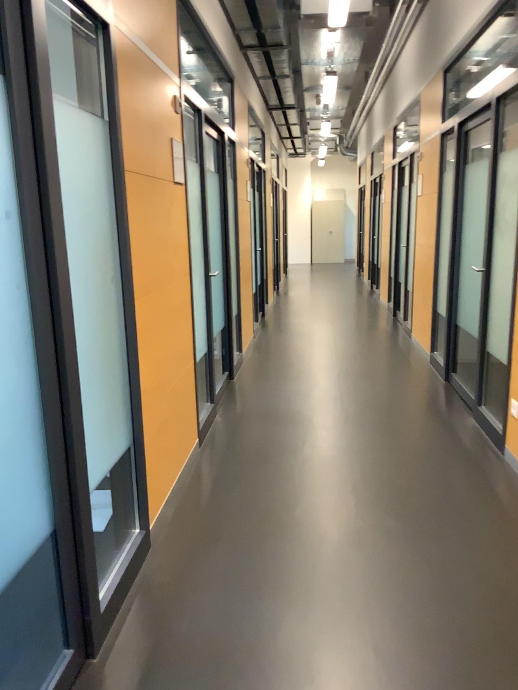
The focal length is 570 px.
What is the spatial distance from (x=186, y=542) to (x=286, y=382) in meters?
2.52

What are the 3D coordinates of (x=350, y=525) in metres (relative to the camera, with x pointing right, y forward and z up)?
(0.41, 2.62, -0.83)

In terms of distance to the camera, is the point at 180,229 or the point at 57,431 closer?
the point at 57,431

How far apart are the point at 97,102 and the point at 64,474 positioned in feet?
4.29

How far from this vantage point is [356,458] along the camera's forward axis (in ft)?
11.0

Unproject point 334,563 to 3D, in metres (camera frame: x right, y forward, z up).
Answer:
(0.30, 2.33, -0.90)

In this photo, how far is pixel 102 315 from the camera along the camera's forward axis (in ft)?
6.75

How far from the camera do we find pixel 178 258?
9.48ft

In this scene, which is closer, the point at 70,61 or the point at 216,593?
the point at 70,61

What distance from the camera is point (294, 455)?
11.2 feet

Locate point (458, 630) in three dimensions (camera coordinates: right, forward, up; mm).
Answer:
(674, 1944, -977)

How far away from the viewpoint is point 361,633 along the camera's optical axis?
1.94 meters

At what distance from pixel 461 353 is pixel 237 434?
1732 mm

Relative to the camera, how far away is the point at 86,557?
1795mm

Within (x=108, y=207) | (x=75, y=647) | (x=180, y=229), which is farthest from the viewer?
(x=180, y=229)

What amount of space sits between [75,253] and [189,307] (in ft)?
4.86

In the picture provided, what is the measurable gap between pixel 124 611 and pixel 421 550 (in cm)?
122

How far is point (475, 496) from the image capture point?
287cm

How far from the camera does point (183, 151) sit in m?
3.21

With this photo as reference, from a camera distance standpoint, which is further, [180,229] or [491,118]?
[491,118]

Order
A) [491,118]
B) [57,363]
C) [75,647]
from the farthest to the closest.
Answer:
[491,118] > [75,647] > [57,363]

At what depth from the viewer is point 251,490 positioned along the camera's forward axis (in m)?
2.99

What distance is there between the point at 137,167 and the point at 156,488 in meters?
1.39
